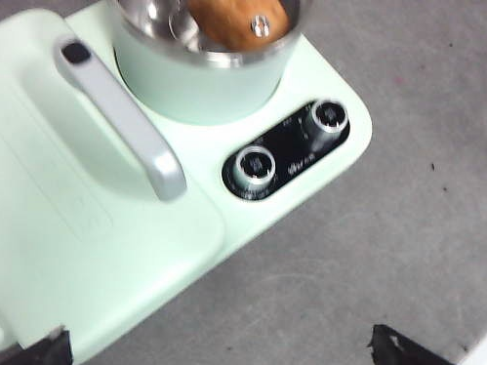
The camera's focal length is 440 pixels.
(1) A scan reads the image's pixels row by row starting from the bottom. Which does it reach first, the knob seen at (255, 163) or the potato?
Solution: the knob
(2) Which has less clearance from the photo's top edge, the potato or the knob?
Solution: the potato
